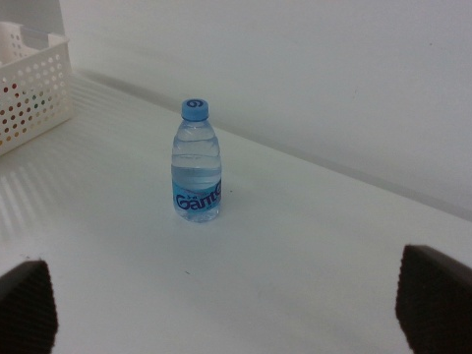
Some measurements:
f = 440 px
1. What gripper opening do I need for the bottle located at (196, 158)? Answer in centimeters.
6.0 cm or so.
